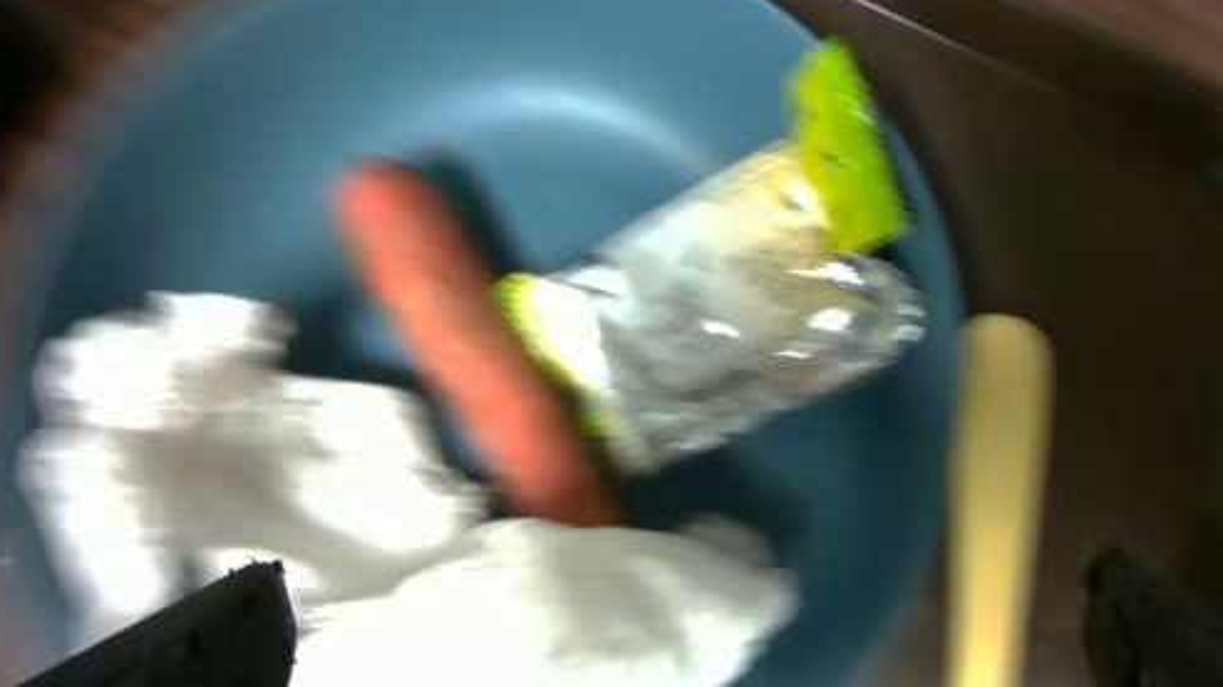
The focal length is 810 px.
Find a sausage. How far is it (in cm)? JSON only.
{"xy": [422, 269], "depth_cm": 19.2}
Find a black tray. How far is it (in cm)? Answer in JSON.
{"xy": [1157, 231], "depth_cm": 22.2}
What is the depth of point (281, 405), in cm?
17.7
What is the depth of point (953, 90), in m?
0.233
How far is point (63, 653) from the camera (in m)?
0.155
